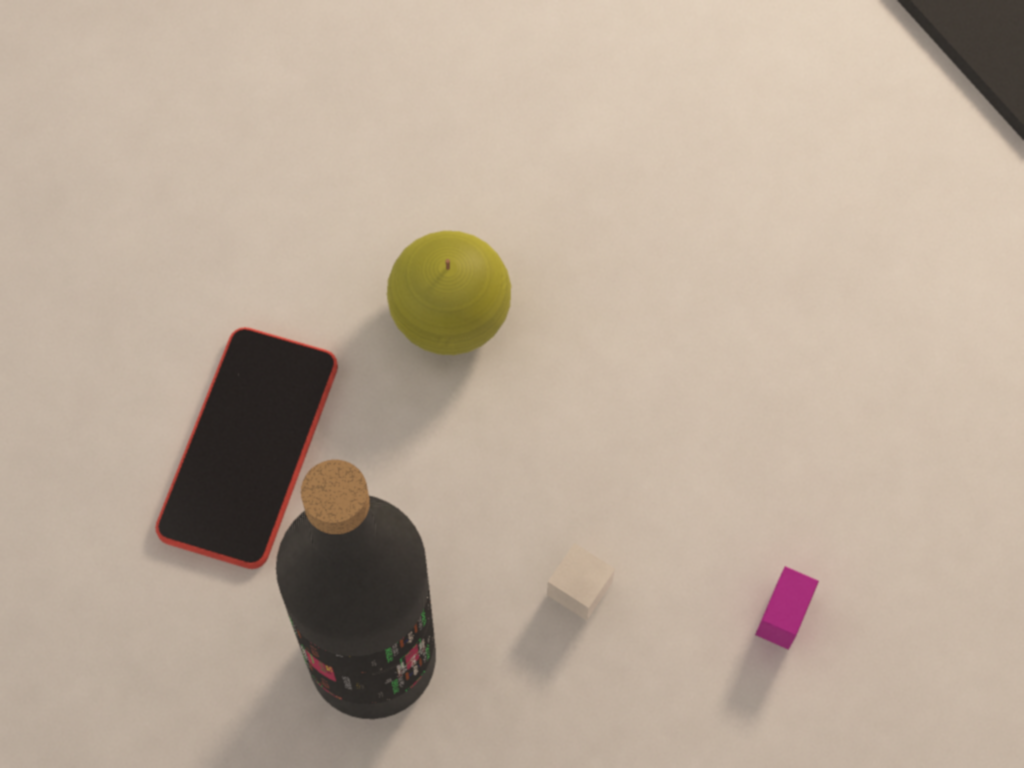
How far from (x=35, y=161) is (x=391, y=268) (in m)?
0.247

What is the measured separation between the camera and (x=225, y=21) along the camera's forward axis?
4.317ft

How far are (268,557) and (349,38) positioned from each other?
368mm

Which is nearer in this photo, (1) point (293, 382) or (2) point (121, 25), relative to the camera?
(1) point (293, 382)

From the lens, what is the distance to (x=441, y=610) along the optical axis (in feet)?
3.815

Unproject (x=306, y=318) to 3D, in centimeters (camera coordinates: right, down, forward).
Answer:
(-13.1, -4.2, 123.4)

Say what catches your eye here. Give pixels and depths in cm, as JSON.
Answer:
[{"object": "bottle", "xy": [357, 595], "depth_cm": 94.3}, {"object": "phone", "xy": [247, 448], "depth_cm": 119.2}]

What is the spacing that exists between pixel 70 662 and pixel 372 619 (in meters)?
0.275

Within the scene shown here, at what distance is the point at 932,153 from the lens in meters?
1.283

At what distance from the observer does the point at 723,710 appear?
1142 mm

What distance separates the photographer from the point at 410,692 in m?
1.113

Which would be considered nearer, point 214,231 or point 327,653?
point 327,653

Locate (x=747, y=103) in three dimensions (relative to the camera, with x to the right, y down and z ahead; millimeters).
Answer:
(157, -187, 1296)

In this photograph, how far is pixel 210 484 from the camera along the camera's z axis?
46.56 inches

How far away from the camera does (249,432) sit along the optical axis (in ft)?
3.923

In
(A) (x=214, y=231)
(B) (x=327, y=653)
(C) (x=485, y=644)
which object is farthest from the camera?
(A) (x=214, y=231)

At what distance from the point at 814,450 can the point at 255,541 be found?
1.141 feet

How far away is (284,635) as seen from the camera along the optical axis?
115.6 cm
